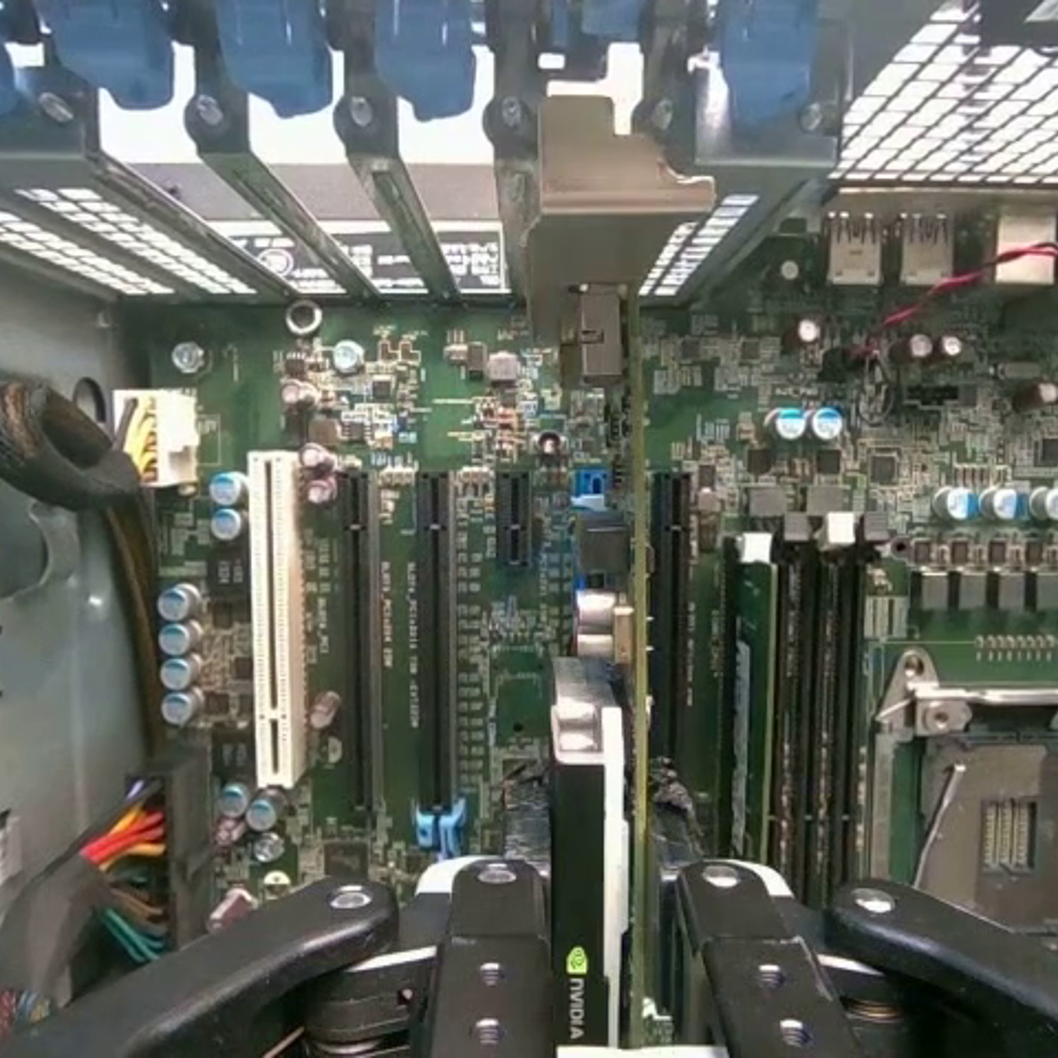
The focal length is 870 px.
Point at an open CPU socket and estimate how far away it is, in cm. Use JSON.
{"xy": [1006, 814], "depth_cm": 23.8}
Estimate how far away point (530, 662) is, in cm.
23.4
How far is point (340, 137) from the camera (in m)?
0.118
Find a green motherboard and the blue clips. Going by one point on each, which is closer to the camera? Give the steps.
Green motherboard: pixel (488, 596), depth ≈ 23.2 cm
Blue clips: pixel (433, 42), depth ≈ 10.4 cm
Compare the depths: 10.4 < 23.2
Answer: blue clips
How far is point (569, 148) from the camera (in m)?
0.118
